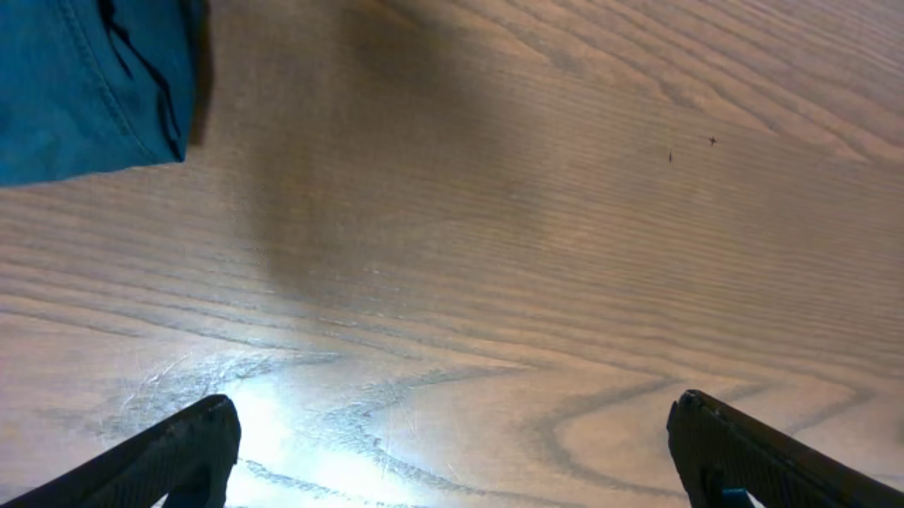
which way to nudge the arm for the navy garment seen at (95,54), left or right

Left

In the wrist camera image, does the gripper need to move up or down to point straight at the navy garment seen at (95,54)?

Up

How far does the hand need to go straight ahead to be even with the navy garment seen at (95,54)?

11.7 cm

